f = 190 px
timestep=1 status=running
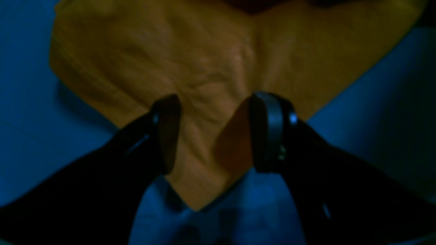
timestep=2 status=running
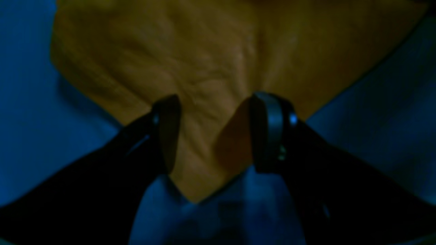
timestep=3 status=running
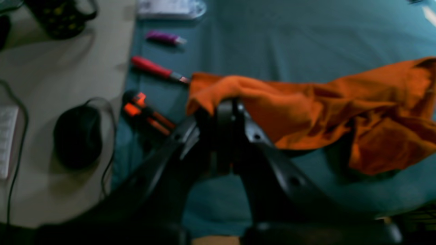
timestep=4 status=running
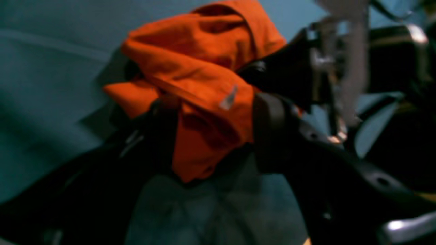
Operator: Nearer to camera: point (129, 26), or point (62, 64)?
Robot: point (62, 64)
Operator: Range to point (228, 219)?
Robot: 8.2 inches
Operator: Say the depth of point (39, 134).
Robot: 6.3 inches
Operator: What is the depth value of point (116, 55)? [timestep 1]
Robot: 4.0 inches
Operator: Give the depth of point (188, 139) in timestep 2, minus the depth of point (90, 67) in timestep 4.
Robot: -2.6 inches
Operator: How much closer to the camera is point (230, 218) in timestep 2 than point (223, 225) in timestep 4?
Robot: 2.6 inches
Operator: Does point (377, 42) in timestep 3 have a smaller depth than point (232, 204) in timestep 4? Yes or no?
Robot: no
